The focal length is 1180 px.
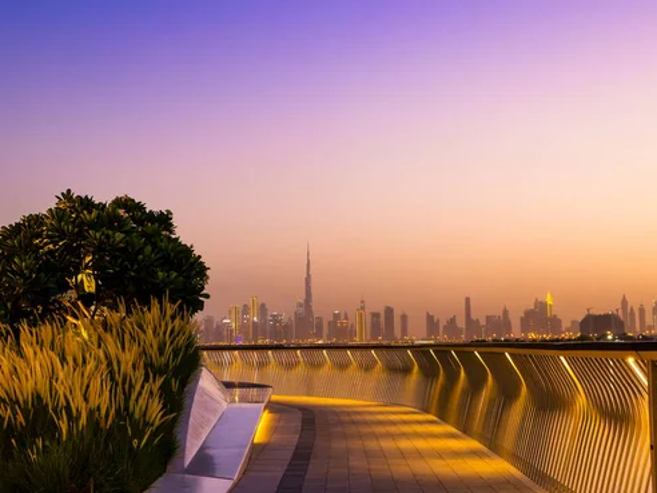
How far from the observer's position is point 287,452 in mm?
21745

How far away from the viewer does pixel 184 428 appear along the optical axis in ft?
52.7

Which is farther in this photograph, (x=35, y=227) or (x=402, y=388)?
(x=402, y=388)

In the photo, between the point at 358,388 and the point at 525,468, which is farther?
the point at 358,388

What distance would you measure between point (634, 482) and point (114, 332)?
7.87 metres

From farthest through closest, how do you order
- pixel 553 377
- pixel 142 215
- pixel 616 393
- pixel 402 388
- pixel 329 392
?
pixel 329 392
pixel 402 388
pixel 142 215
pixel 553 377
pixel 616 393

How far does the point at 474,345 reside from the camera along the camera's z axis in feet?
72.6

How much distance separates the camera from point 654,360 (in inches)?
401

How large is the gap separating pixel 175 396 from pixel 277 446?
6605 mm

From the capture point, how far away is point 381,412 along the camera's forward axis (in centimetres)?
3542

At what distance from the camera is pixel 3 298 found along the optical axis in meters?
26.7

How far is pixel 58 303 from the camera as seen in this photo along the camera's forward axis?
29104 millimetres

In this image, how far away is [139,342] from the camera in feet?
60.4

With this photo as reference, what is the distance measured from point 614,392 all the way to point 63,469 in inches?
222

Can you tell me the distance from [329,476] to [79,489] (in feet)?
24.3

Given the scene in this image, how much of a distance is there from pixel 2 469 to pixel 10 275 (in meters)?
16.6

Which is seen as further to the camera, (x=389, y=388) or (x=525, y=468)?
(x=389, y=388)

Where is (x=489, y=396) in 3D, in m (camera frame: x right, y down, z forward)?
(2.97, 2.76, 21.82)

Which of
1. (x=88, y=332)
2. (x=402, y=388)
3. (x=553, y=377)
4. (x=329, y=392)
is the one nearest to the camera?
(x=553, y=377)

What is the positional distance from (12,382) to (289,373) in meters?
39.3

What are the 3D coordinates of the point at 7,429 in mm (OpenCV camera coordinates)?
(-3217, 1833, 11787)

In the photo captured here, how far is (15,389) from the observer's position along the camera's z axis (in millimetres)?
12271

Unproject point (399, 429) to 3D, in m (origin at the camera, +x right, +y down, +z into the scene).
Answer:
(1.67, 4.27, 27.56)
